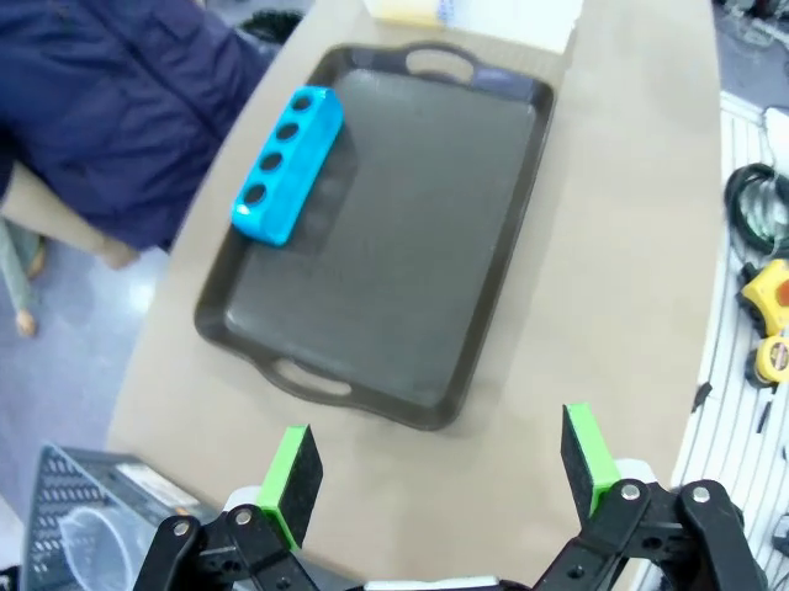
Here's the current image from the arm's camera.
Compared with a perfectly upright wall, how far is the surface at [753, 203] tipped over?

87 deg

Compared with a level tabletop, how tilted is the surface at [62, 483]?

88 deg

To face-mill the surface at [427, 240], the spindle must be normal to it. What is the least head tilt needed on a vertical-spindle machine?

0 deg

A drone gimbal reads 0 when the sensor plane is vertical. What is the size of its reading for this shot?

73 deg

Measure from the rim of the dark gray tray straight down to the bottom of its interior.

2.5 centimeters

